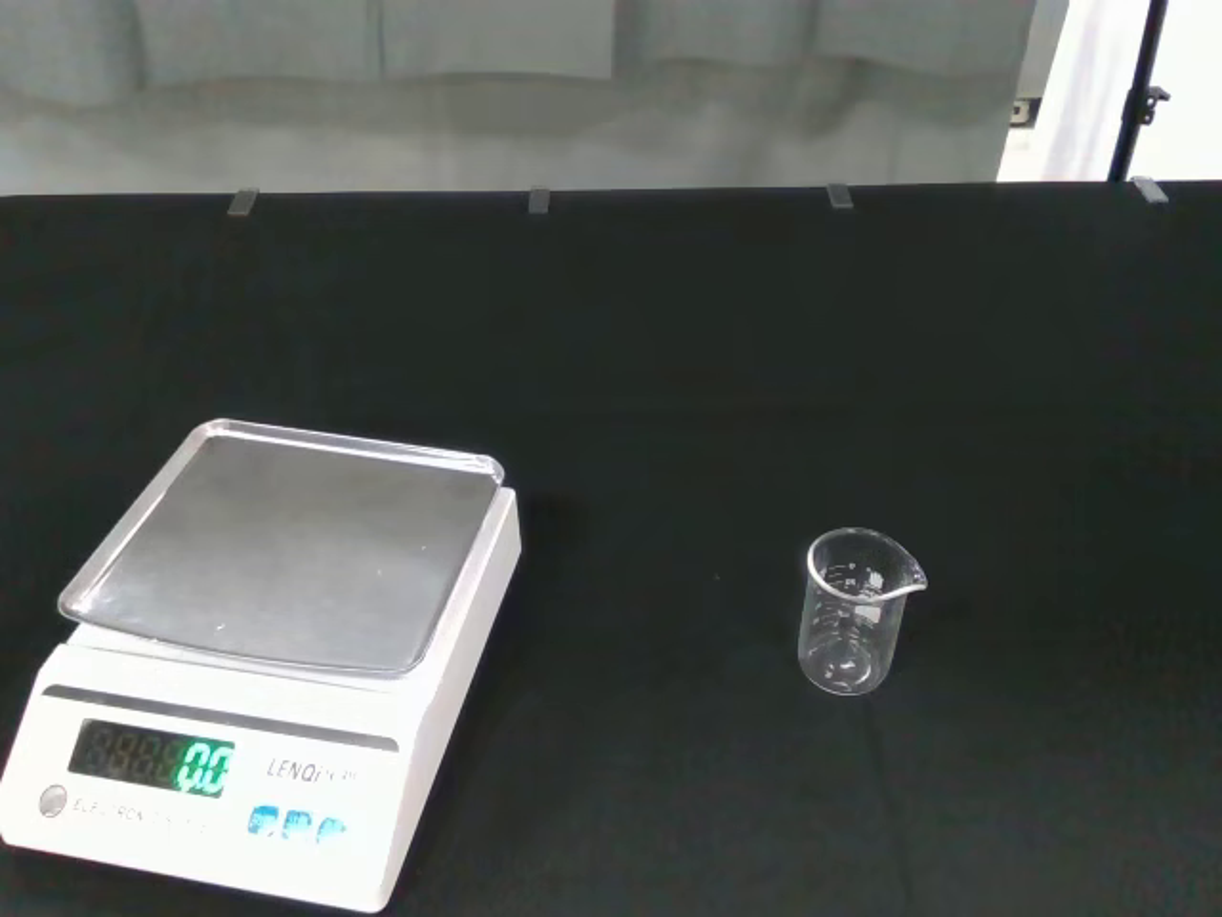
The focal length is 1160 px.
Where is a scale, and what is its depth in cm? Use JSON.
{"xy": [270, 660], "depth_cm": 55.2}
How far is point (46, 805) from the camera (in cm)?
53.5
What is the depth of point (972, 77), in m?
1.167
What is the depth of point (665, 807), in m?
0.569
